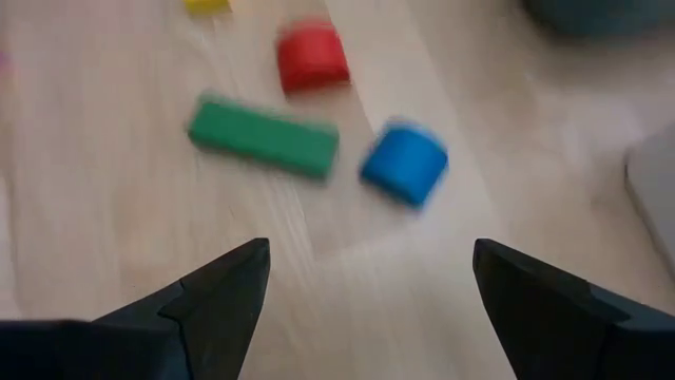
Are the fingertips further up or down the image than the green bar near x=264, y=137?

Down.

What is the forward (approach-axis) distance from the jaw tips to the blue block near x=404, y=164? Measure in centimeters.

Around 5.5 cm.

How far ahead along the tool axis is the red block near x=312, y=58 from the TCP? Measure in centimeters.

Around 8.9 cm.

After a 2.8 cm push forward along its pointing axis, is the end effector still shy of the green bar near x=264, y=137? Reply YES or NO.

YES.

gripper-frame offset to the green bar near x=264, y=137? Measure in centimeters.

Left 4.7 cm, up 2.2 cm, forward 7.0 cm.

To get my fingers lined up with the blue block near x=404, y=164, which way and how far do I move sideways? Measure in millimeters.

Right 19 mm.

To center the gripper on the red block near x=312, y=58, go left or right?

Left.

